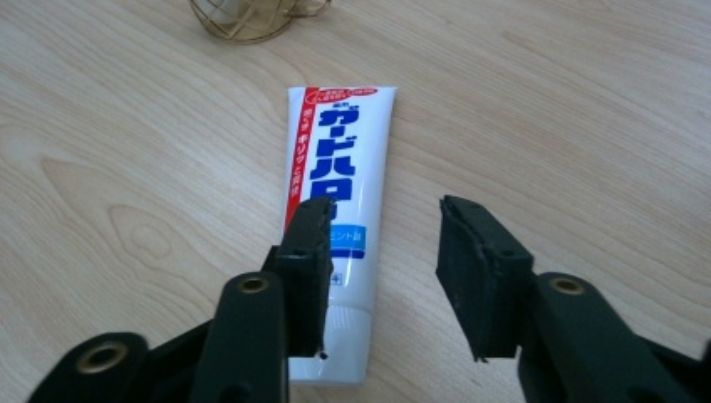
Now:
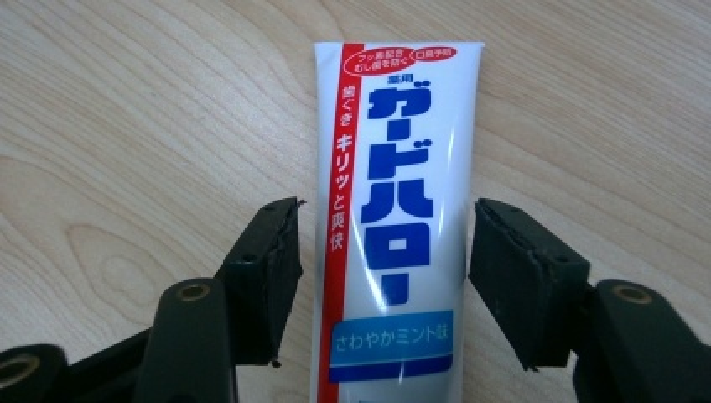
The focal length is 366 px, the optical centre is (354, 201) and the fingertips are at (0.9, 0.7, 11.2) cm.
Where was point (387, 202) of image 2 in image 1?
[327, 168]
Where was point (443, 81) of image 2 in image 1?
[367, 106]
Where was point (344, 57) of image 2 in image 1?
[306, 94]
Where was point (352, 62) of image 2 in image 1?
[311, 97]
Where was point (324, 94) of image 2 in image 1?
[292, 116]
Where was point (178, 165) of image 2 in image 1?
[192, 166]
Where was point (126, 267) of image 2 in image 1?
[149, 232]
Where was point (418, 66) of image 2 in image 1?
[352, 98]
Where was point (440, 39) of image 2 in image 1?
[368, 85]
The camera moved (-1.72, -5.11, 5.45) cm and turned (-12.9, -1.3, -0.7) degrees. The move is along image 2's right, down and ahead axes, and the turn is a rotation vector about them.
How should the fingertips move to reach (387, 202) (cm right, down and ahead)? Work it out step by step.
In image 1: (327, 168)
Lens distortion: small
Corrected for the turn = (327, 168) rotated by (12.9, 1.3, 0.7) degrees = (335, 82)
Shift in y = 82 - 202 = -120 px
Pixels from centre = 82 - 201 = -119 px
Depth = (focal length * move down - pixels from centre * move ahead) / shift = (366 * (-5.11) - (-119) * 5.45) / (-120) = (-1870.26 - (-648.55)) / (-120) = -1221.71 / (-120) = 10.2 cm
Right of the camera = (x - centre x) * depth / focal length = (387 - 354) * 10.2 / 366 = 0.9 cm
Down from the camera = (y - centre y) * depth / focal length = (202 - 201) * 10.2 / 366 = 0.0 cm
Offset = (right, down, depth) - fingertips = (0.9, 0.0, 10.2) - (0.9, 0.7, 11.2) = (0.0, -0.7, -1.0) cm
Would the fingertips close on that exact spot? yes
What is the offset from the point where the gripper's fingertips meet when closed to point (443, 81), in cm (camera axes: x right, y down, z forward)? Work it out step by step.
In image 1: (367, 106)
Lens distortion: small
Corrected for the turn = (367, 106) rotated by (12.9, 1.3, 0.7) degrees = (379, 11)
Shift in y = 11 - 81 = -70 px
Pixels from centre = 11 - 201 = -190 px
Depth = (focal length * move down - pixels from centre * move ahead) / shift = (366 * (-5.11) - (-190) * 5.45) / (-70) = (-1870.26 - (-1035.5)) / (-70) = -834.76 / (-70) = 11.9 cm
Right of the camera = (x - centre x) * depth / focal length = (443 - 354) * 11.9 / 366 = 2.9 cm
Down from the camera = (y - centre y) * depth / focal length = (81 - 201) * 11.9 / 366 = -3.9 cm
Offset = (right, down, depth) - fingertips = (2.9, -3.9, 11.9) - (0.9, 0.7, 11.2) = (2.0, -4.6, 0.7) cm
Would the fingertips close on that exact spot? no
